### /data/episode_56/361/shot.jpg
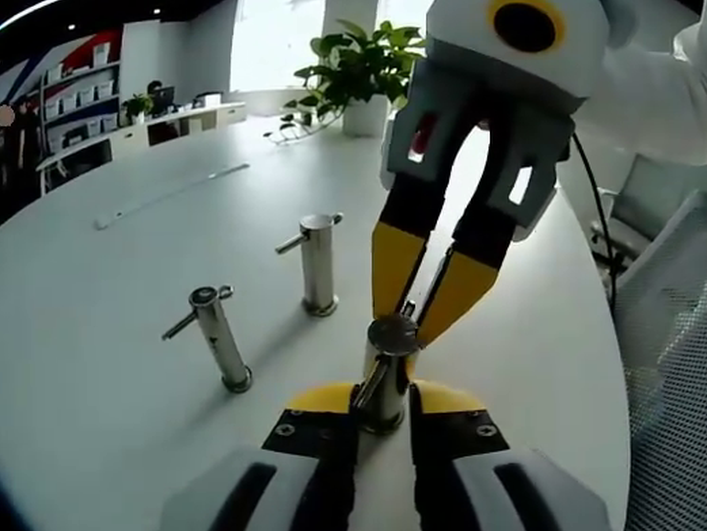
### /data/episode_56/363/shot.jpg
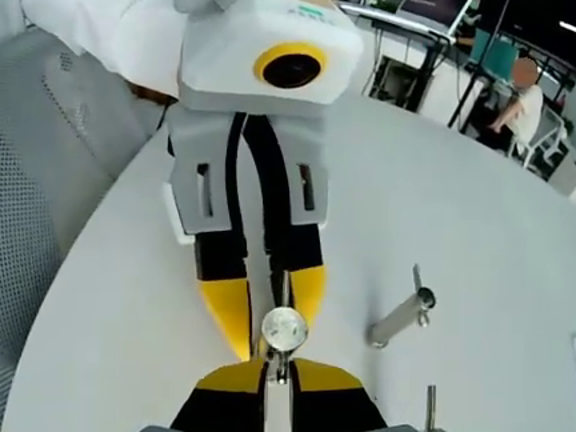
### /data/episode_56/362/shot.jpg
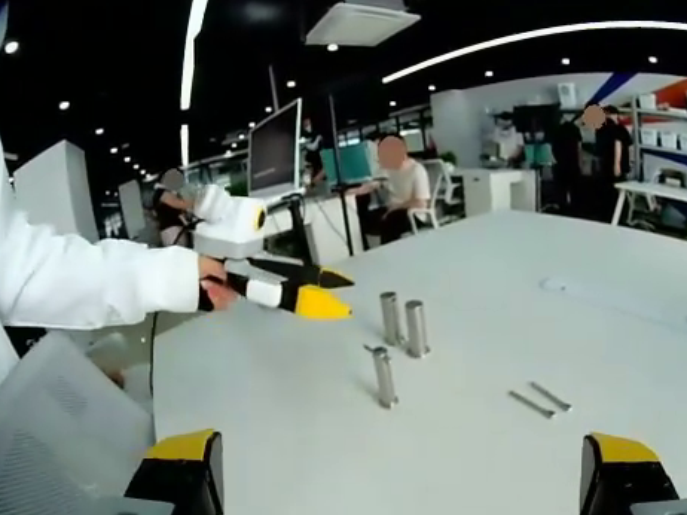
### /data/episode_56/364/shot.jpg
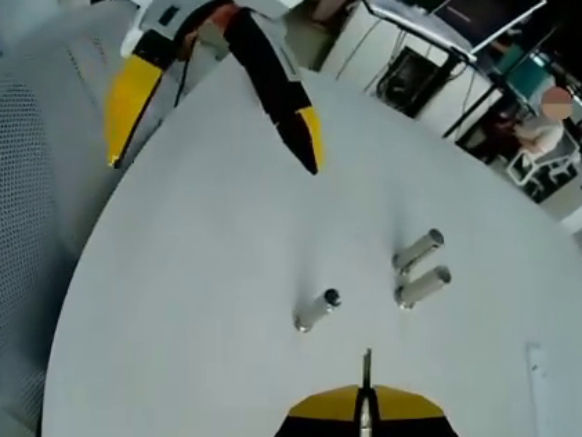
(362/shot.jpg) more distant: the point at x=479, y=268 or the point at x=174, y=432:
the point at x=479, y=268
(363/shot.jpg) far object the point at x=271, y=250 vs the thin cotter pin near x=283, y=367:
the point at x=271, y=250
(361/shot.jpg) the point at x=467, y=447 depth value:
6.3 centimetres
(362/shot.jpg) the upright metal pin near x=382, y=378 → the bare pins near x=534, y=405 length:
14.2 centimetres
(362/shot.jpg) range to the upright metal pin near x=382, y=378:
25.9 centimetres
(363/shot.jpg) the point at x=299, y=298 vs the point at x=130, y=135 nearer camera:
the point at x=299, y=298
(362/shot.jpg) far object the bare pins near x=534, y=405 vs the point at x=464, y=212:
the point at x=464, y=212
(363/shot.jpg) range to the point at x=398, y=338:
18.1 centimetres
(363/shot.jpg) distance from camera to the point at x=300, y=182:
14.5 centimetres
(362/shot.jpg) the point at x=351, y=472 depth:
20.3 centimetres
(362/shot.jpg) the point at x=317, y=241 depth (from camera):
226.1 centimetres
